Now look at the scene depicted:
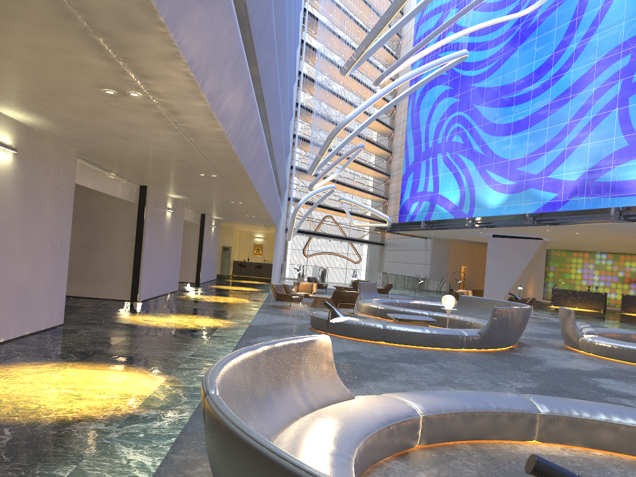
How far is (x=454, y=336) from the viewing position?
38.0 feet

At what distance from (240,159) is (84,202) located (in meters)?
7.79

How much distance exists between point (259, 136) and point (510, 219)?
20.1 metres

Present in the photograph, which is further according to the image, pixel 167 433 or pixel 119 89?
pixel 119 89

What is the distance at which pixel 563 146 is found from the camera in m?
27.0

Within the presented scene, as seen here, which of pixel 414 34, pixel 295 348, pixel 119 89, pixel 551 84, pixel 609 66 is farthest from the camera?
pixel 414 34

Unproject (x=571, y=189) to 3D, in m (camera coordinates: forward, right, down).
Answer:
(26.34, 12.14, -3.23)

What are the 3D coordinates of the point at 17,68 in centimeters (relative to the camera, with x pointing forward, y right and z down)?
(581, -318, -200)

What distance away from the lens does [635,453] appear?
17.5 feet

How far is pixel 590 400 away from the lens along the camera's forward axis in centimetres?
789

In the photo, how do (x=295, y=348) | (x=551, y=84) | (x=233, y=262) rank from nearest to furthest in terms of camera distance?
1. (x=295, y=348)
2. (x=551, y=84)
3. (x=233, y=262)

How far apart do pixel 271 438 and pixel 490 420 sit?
8.41ft

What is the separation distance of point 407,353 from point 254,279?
25683 millimetres

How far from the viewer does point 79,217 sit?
53.0ft

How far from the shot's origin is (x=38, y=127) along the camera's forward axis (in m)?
8.87

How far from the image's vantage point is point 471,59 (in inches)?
1379

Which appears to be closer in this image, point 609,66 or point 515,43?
point 609,66

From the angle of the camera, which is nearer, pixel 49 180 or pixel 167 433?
pixel 167 433

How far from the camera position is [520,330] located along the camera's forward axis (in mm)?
12550

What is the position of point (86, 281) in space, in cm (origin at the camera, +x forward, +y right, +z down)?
(1616, -679, 70)

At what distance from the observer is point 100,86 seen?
623cm

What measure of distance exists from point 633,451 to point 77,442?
5.14 meters

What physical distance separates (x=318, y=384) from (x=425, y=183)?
117 ft
